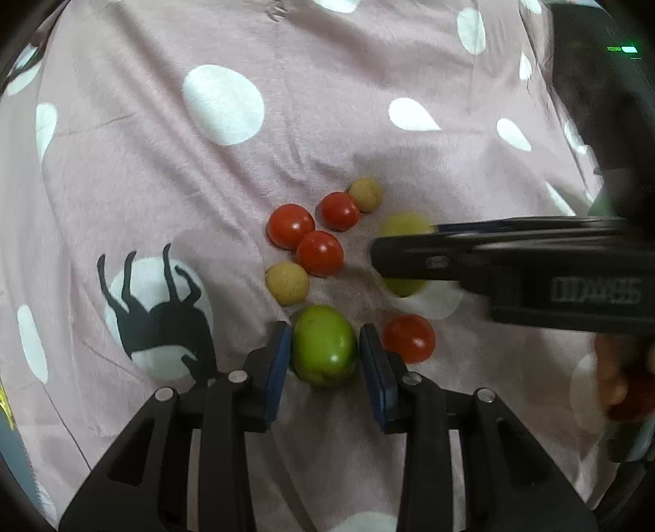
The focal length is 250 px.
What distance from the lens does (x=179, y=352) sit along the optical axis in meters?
0.111

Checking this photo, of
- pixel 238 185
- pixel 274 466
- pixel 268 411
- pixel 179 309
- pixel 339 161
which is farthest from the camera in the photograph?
pixel 339 161

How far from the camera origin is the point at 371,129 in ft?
0.647

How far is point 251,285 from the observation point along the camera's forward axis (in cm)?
12.7

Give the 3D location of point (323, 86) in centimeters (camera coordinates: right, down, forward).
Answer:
(-0.4, -16.3, 18.4)

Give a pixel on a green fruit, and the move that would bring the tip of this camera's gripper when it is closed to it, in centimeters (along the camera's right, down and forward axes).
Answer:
(324, 346), offset (-0.1, -0.2, -2.9)

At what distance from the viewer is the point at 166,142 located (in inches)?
4.91

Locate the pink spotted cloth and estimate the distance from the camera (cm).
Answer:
(204, 196), 13.6 cm

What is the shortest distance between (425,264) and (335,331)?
0.156ft

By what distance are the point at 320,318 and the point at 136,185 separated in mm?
140

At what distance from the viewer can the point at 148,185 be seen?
0.402 feet

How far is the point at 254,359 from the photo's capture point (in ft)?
0.293

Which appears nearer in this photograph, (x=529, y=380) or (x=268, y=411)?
(x=268, y=411)

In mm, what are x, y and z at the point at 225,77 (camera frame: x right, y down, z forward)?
(-75, -140, 134)

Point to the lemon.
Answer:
(403, 225)

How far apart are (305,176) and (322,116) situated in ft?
0.194

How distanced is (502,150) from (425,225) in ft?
0.594

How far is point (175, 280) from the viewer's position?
12.6cm

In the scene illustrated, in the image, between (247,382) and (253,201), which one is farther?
(253,201)

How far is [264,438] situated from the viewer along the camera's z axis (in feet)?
0.345
